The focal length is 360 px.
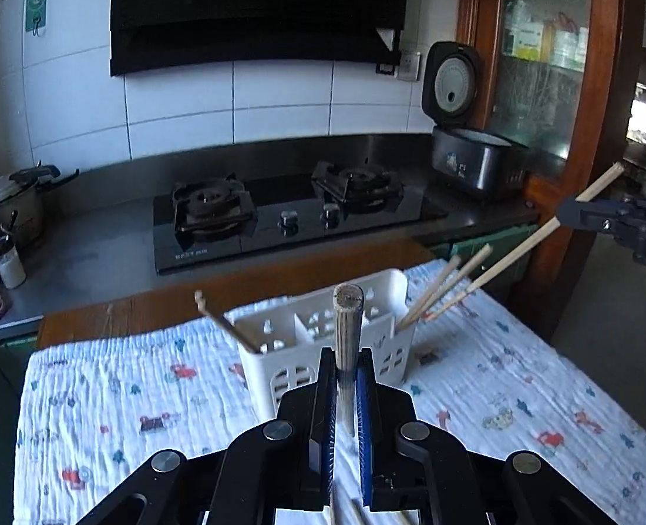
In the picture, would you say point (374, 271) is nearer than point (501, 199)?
Yes

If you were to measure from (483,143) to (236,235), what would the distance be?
2.439ft

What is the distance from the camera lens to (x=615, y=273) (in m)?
1.161

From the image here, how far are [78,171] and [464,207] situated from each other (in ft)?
3.682

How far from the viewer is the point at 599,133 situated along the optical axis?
78.0cm

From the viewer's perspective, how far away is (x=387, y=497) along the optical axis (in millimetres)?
66

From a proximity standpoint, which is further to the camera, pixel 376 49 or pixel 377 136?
pixel 377 136

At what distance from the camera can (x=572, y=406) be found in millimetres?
383

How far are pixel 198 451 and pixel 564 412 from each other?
1.523ft

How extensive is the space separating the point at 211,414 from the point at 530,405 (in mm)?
408

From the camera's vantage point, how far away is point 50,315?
52.5 centimetres

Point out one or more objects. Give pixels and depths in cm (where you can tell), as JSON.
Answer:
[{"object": "white caddy", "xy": [326, 347]}, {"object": "chopstick", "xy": [346, 326], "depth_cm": 10.2}]

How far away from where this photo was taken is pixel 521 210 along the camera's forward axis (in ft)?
3.376

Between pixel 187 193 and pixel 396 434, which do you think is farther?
pixel 187 193

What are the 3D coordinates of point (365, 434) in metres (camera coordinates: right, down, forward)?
(0.010, 0.043, 0.083)

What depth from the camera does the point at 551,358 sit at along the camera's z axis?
461 millimetres

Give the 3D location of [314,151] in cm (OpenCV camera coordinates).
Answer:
(-3.1, -37.2, 117.7)

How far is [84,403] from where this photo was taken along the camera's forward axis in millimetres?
384
